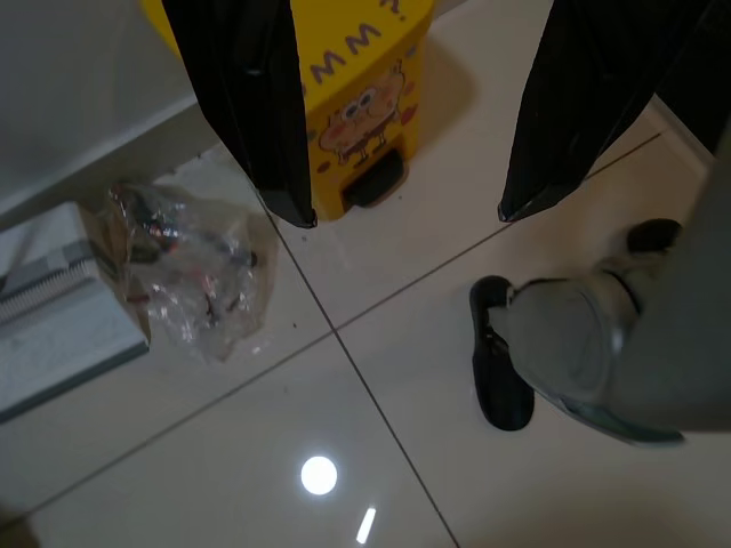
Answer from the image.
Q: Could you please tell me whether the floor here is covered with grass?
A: No, it isn't.
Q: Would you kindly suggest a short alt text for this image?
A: A downward view past two black gripper fingers of a tiled floor with a yellow cartoon-decorated bin, a clear plastic bag and a person's foot in a dark sandal or slipper.
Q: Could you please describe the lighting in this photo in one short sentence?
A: The lighting is rather dim, with bright reflections showing on the shiny floor.
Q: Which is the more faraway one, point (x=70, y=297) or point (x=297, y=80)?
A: point (x=70, y=297)
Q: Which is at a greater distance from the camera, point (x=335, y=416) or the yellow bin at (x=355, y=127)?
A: point (x=335, y=416)
